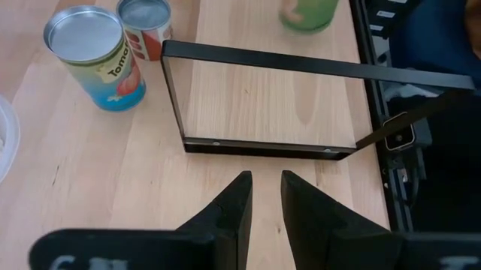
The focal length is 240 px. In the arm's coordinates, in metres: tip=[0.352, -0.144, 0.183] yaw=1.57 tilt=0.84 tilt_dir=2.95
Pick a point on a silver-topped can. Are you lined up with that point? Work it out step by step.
Silver-topped can: at (84, 38)
Spot straight below the gripper: (220, 228)
Offset right in the picture: about -0.145 m
Offset up in the picture: about 0.154 m
Picture right, in the arm's axes = (cos(yaw), sin(yaw)) = (cos(1.57), sin(1.57)) = (0.001, 1.000)
Picture up, in the arm's axes = (-sin(yaw), cos(yaw)) = (-1.000, 0.001)
Move = offset right * picture right + offset up * picture up = -0.145 * (0.001, 1.000) + 0.154 * (-1.000, 0.001) = (-0.154, -0.145) m
New position = tip + move = (0.352, -0.144) + (-0.154, -0.145) = (0.198, -0.289) m
Distance to move = sqrt((-0.154)^2 + (-0.145)^2) = 0.212 m
Lined up (within 0.02 m)? 0.212 >= 0.02, so no
